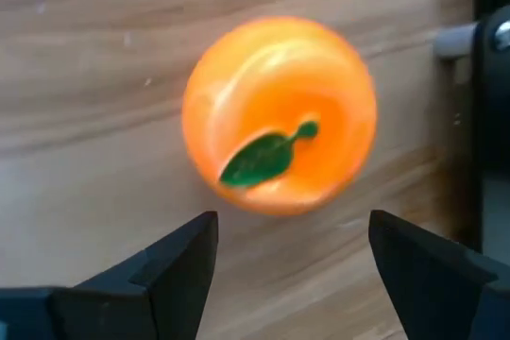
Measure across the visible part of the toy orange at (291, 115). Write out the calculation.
Actual size ≈ 5.2 cm
Opposite edges: (182, 115), (377, 115)
Apparent size = 377 - 182 = 195 px
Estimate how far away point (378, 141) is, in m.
0.129
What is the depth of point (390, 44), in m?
0.120
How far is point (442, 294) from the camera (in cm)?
6.9
